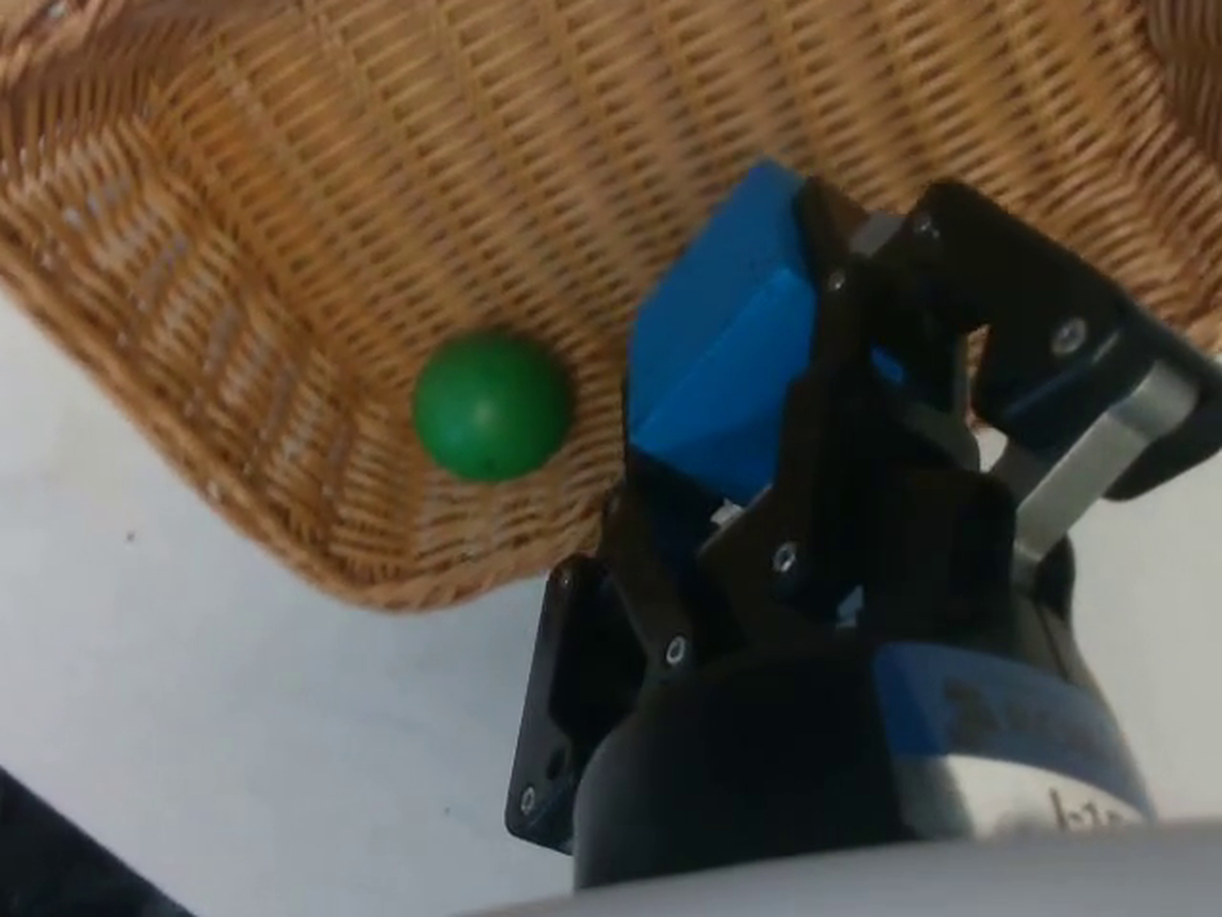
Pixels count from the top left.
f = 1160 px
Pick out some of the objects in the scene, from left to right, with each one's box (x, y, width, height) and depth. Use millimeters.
brown wicker basket: [0, 0, 1222, 608]; 330 mm
green ball: [412, 331, 161, 150]; 315 mm

